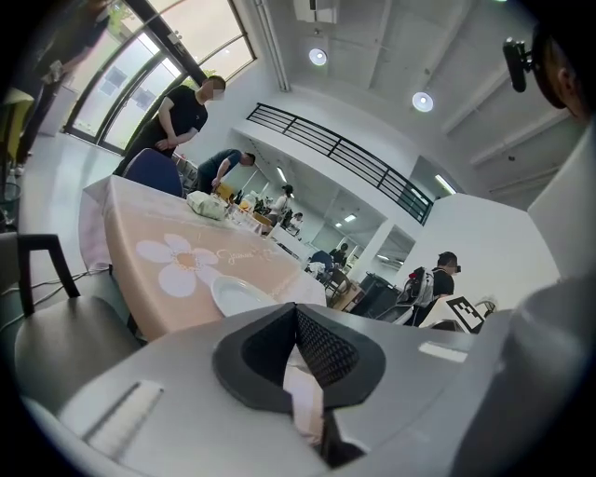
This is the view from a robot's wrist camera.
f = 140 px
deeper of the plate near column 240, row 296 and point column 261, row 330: The plate near column 240, row 296.
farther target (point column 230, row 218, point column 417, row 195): Point column 417, row 195.
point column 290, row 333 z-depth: 9.1 cm.
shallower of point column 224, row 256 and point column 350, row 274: Point column 224, row 256.
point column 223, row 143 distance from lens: 352.5 cm.
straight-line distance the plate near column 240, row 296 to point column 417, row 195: 461.2 cm.
